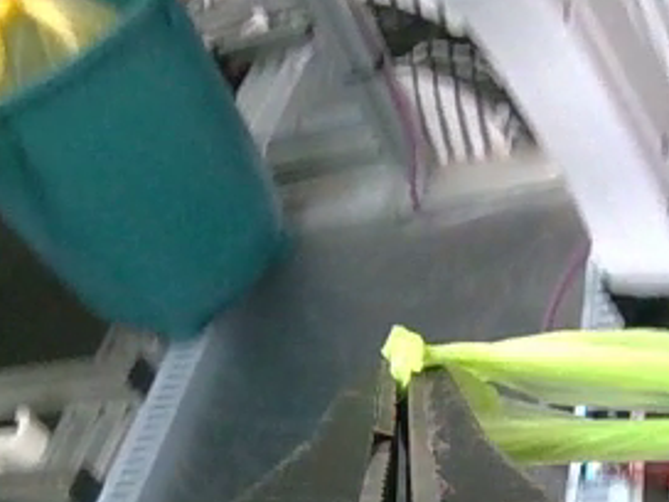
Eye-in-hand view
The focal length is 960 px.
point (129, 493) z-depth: 0.76m.
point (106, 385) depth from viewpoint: 0.85m.
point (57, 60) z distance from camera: 0.76m.
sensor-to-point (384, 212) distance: 0.89m.
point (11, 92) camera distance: 0.68m.
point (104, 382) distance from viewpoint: 0.86m.
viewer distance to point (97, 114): 0.72m.
